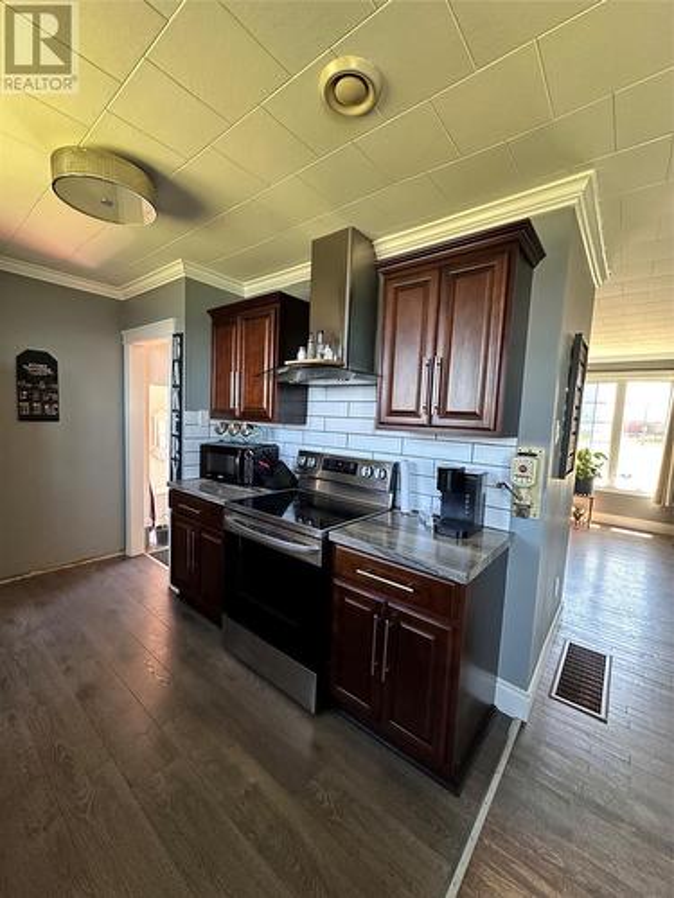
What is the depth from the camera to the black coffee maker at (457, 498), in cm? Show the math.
Edge pixels: (459, 467), (459, 538)
Physical size parallel to the image plane ~ 36.7 cm
Apparent size = 538 - 467 = 71 px
Focal length ~ 380 px
Distance from the camera = focal length * physical size / apparent size = 380 * 36.7 / 71 = 196.4 cm
